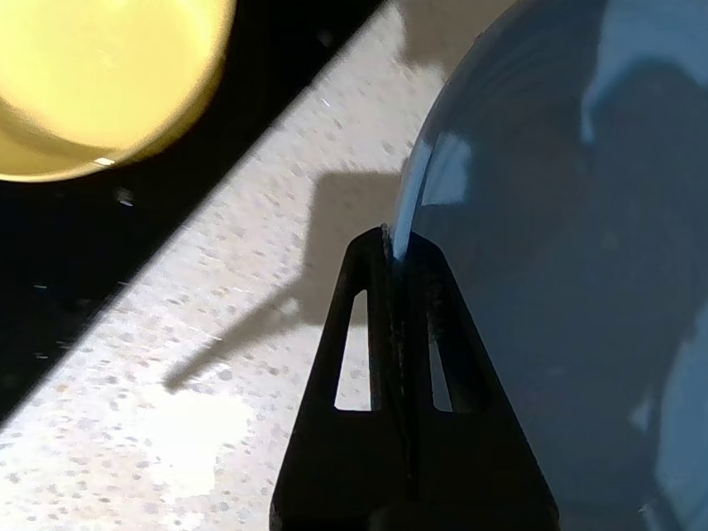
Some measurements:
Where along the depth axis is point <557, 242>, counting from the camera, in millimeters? The depth is 194 millimeters.
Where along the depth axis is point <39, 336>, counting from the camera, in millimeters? The depth is 201 millimeters.
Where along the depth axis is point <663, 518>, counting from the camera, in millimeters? The depth is 196 millimeters.
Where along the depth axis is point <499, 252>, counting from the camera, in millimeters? The depth is 185 millimeters.
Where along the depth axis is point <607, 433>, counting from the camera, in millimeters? The depth is 202 millimeters.
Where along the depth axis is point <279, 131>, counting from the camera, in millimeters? The depth is 199 millimeters.
